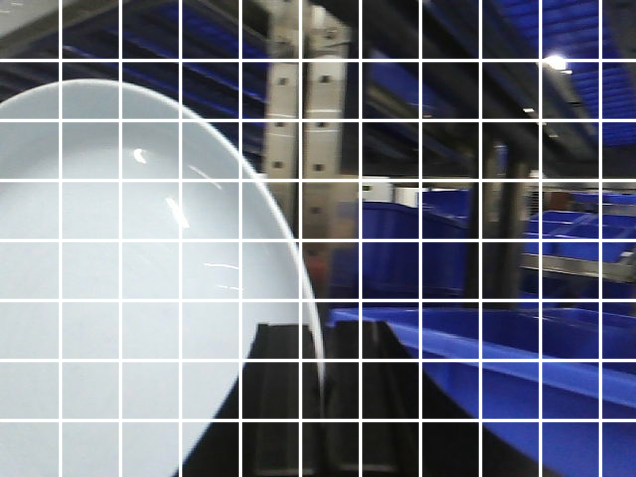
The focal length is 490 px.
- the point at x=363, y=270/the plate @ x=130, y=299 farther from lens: the point at x=363, y=270
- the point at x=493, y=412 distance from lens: 335 mm
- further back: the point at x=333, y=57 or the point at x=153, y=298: the point at x=333, y=57
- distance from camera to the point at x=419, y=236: 1010 mm
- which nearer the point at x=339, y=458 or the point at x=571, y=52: the point at x=339, y=458
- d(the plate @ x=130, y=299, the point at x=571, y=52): 663 mm
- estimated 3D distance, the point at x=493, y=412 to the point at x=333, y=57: 380 mm
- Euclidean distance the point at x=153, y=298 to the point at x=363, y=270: 795 mm
